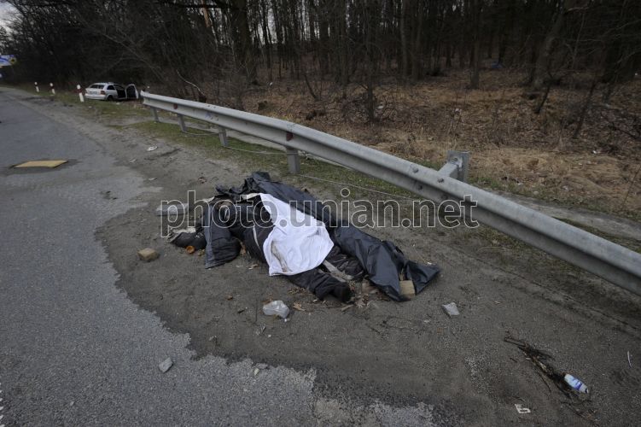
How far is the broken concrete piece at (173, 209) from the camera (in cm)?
402.7
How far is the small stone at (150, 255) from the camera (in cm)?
314.6
